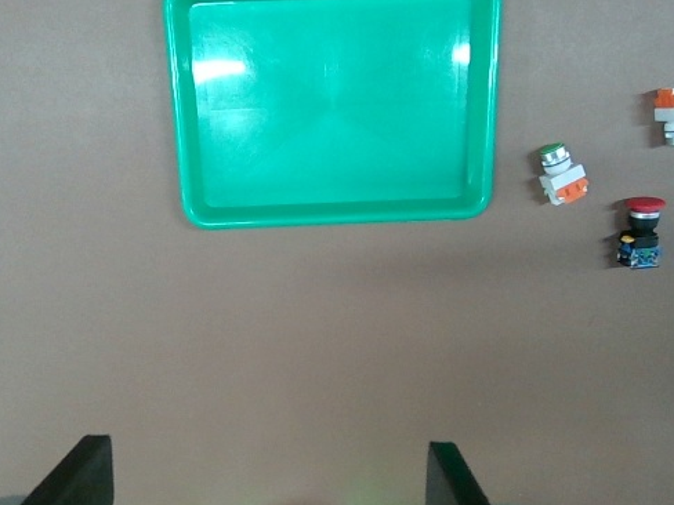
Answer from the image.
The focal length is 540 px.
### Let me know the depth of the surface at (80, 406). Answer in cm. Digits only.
64.8

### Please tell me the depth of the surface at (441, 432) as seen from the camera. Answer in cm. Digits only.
70.0

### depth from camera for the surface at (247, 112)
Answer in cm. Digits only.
57.9

